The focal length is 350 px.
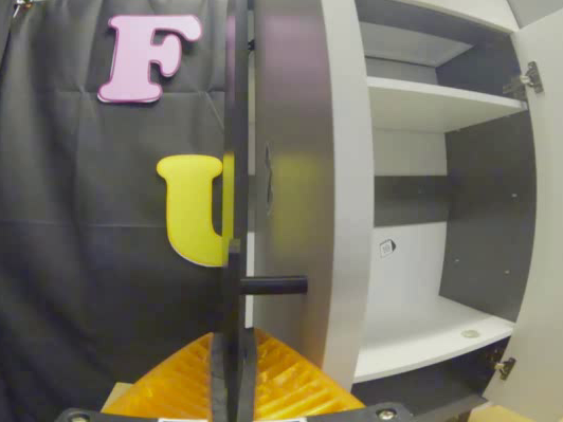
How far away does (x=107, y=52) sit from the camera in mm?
742

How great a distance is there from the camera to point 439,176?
18.94 inches

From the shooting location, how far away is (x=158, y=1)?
817 mm

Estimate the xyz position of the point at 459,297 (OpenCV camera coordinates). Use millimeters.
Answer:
(267, 153, 441)

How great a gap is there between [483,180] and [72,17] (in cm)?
111.7

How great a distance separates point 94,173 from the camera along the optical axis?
714mm

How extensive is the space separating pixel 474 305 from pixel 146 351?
2.363 feet

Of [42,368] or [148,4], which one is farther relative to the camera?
[148,4]

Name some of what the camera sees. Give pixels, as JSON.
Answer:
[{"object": "cabinet", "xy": [433, 107]}]

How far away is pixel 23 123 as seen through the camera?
0.651 meters

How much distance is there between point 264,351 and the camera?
140 millimetres

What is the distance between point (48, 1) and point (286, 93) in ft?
3.681

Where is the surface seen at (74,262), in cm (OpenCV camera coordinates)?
(-47.2, 15.6, 67.8)

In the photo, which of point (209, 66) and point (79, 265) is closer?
point (79, 265)

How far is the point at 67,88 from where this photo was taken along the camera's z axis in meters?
0.702

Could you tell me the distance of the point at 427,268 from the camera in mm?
495

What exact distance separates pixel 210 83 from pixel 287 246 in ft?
2.566
